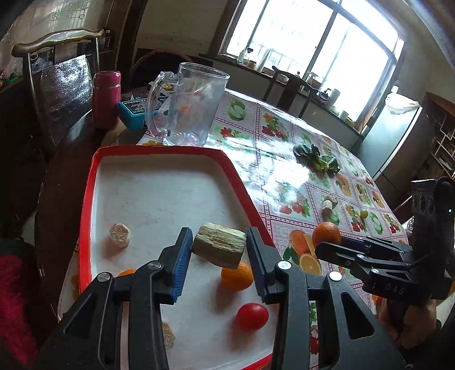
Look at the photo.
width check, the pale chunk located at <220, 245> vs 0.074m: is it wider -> No
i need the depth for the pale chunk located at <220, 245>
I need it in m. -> About 0.10m
